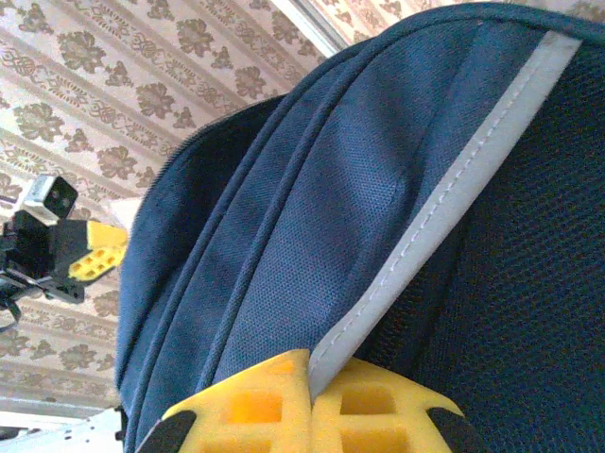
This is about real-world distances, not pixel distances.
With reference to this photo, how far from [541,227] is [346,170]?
0.053 m

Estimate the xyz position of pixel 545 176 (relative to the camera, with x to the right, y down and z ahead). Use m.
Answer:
(0.063, -0.013, 0.095)

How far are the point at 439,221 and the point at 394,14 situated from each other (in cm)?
66.6

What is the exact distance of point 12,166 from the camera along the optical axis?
2.071 feet

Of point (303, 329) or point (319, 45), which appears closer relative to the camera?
point (303, 329)

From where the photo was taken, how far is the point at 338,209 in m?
0.100

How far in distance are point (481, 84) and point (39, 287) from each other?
42.3 centimetres

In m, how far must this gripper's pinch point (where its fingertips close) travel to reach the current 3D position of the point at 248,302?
0.024

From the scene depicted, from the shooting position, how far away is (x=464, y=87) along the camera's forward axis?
92 millimetres

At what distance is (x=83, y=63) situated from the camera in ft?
2.060

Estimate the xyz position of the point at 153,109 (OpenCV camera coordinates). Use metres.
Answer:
(-0.292, -0.226, 0.706)

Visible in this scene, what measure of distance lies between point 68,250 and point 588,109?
41.0 cm

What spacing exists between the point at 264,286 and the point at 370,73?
2.74 inches

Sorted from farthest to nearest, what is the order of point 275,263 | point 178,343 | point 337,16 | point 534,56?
point 337,16 → point 178,343 → point 275,263 → point 534,56

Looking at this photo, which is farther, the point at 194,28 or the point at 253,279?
the point at 194,28

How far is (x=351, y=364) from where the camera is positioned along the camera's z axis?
0.079 meters

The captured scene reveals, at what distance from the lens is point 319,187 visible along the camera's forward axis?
10.5cm

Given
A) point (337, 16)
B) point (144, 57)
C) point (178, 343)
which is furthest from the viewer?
point (337, 16)

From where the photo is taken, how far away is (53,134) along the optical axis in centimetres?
64.3

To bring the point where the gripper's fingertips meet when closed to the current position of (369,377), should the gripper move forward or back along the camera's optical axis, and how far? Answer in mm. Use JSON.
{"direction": "back", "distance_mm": 19}

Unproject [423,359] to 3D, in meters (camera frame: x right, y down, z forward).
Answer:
(0.030, 0.034, 0.094)

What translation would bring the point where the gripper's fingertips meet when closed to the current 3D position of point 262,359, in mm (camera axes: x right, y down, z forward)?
(-12, -1, 2)

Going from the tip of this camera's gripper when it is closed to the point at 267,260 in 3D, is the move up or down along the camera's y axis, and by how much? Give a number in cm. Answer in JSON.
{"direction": "up", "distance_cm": 2.6}

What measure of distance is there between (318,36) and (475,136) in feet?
2.655

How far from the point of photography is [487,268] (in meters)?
0.095

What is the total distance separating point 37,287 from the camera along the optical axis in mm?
363

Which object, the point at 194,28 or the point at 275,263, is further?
the point at 194,28
